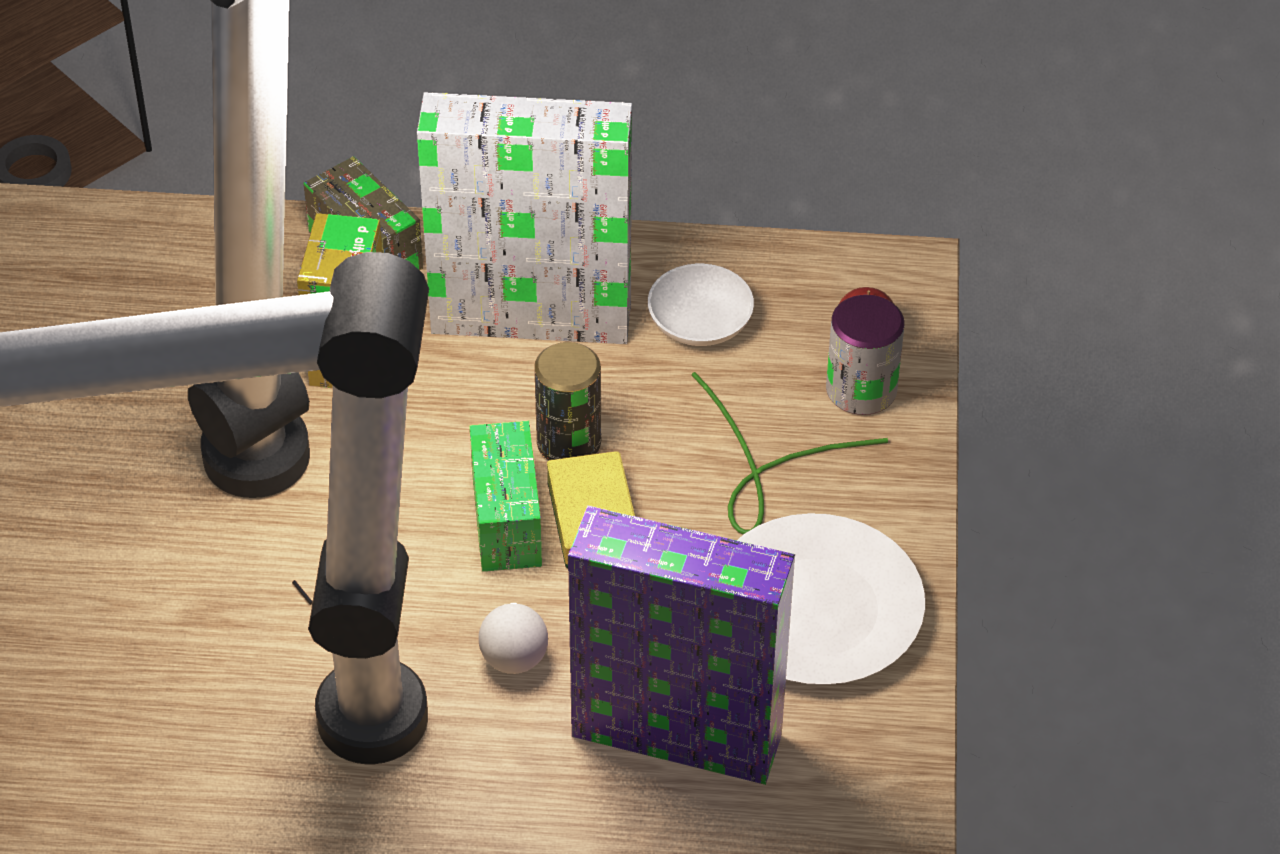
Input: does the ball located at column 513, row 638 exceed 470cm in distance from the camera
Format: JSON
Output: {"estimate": false}
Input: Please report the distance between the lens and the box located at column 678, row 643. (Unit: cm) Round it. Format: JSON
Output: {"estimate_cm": 260}
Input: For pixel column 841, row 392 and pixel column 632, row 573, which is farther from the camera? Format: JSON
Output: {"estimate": "pixel column 841, row 392"}
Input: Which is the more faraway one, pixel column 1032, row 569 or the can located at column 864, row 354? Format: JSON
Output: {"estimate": "pixel column 1032, row 569"}
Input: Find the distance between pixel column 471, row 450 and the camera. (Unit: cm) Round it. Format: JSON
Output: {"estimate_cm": 291}
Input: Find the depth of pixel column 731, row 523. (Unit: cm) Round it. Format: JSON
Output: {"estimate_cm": 293}
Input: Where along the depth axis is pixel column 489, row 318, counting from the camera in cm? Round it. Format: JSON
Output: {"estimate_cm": 307}
